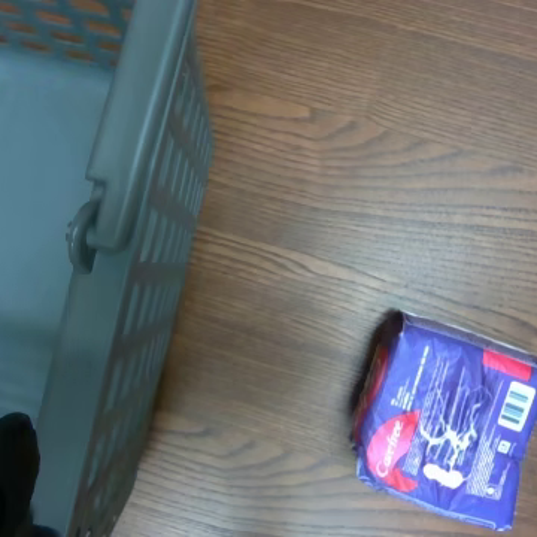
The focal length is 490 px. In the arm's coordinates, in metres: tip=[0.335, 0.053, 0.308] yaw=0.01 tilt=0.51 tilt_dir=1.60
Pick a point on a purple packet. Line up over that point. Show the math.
Purple packet: at (454, 390)
Spot straight below the gripper: (285, 329)
Offset right in the image ≈ 0.122 m
Offset up in the image ≈ -0.038 m
Image right, in the arm's axes = (cos(yaw), sin(yaw)) = (cos(0.01), sin(0.01)) = (1.000, 0.010)
Image up, in the arm's axes = (-sin(yaw), cos(yaw)) = (-0.010, 1.000)
Move = offset right × image right + offset up × image up = 0.122 × (1.000, 0.010) + (-0.038) × (-0.010, 1.000) = (0.122, -0.037) m
Goal = tip + move = (0.335, 0.053) + (0.122, -0.037) = (0.457, 0.016) m
Length of the move = √(0.122² + (-0.037)²) = 0.127 m
Lined up before moving (within 0.02 m)? 0.127 ≥ 0.02, so no
